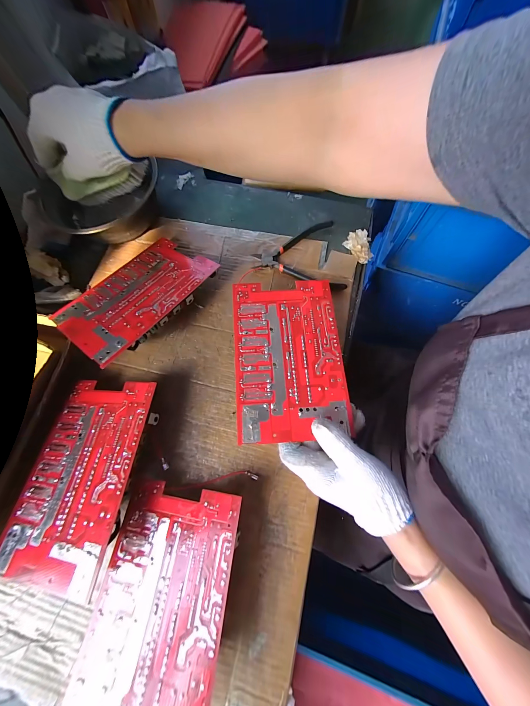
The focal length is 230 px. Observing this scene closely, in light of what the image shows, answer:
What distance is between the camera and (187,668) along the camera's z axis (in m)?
0.196

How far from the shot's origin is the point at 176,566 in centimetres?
22.5

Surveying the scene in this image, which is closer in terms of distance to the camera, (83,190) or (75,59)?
(83,190)

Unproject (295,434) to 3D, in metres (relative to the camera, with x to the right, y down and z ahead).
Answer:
(0.033, 0.088, 0.253)

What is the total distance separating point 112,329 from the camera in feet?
0.942

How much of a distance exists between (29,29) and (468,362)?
0.884m

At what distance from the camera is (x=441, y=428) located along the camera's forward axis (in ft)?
0.604

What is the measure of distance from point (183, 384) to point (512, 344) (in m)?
0.331

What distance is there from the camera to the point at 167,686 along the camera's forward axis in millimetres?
191

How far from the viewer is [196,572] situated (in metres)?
0.221

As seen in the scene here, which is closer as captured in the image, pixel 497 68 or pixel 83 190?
pixel 497 68

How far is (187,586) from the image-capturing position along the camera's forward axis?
21.8 cm

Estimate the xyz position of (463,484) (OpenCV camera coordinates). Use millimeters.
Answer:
(147, 97, 172)

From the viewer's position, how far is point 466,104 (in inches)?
5.47

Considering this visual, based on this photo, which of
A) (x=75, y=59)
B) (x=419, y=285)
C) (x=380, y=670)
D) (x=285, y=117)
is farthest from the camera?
(x=75, y=59)

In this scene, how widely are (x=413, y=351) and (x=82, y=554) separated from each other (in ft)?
1.822

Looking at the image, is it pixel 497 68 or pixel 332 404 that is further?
pixel 332 404

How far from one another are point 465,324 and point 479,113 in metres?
0.142

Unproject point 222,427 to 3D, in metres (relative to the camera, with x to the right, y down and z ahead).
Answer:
(-0.055, 0.096, 0.303)

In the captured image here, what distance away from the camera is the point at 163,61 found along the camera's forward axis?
25.18 inches

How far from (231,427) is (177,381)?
3.81 inches

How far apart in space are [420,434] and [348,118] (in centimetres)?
26.5

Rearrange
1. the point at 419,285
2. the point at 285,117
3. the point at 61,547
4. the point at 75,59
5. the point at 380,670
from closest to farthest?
the point at 285,117
the point at 61,547
the point at 380,670
the point at 419,285
the point at 75,59
